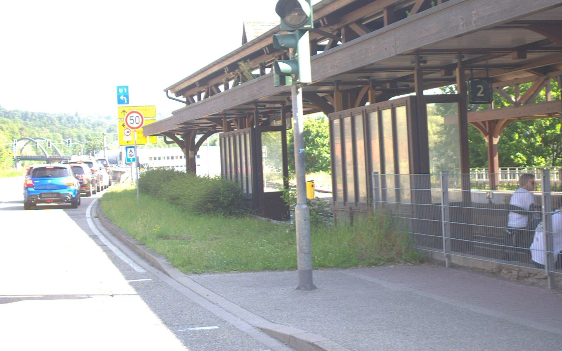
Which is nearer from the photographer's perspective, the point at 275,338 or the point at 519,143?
the point at 275,338

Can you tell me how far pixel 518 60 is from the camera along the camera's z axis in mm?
15881

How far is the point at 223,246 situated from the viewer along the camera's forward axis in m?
15.0

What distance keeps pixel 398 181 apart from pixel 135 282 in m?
4.20

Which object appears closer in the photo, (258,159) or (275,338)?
(275,338)

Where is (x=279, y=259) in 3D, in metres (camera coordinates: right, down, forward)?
(0.00, 1.18, 13.70)

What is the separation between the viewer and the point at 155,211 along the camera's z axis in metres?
25.2

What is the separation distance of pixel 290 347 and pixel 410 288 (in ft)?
11.7

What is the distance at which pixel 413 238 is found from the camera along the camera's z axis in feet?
45.2

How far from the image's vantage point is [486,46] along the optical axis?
13.6 meters

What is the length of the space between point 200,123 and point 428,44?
68.6ft

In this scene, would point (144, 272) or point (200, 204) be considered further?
point (200, 204)

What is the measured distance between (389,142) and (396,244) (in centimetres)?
234

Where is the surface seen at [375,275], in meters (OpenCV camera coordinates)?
(1.21, 1.30, 12.60)

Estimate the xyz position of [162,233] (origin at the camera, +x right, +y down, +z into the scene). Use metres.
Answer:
(-2.02, 1.06, 17.40)

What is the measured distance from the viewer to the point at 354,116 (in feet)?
57.1

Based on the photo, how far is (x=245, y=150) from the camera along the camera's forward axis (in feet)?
85.7

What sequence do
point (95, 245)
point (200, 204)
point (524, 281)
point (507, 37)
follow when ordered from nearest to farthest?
point (524, 281) < point (507, 37) < point (95, 245) < point (200, 204)

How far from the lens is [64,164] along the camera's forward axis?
33009 millimetres

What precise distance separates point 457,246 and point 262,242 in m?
4.43

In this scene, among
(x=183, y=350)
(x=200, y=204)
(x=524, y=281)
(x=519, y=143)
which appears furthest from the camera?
(x=519, y=143)

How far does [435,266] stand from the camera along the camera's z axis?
13048 mm

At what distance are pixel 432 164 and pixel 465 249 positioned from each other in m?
2.52
